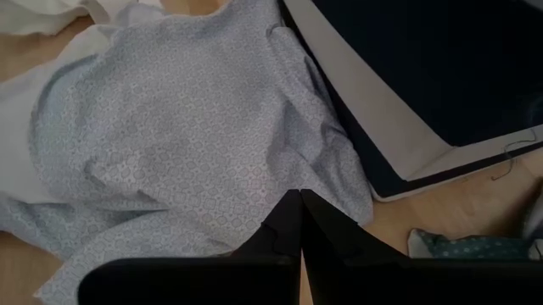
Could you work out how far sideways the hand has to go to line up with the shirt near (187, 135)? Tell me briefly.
0.084 meters left.
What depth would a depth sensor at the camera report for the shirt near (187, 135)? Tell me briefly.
Around 0.236 meters.
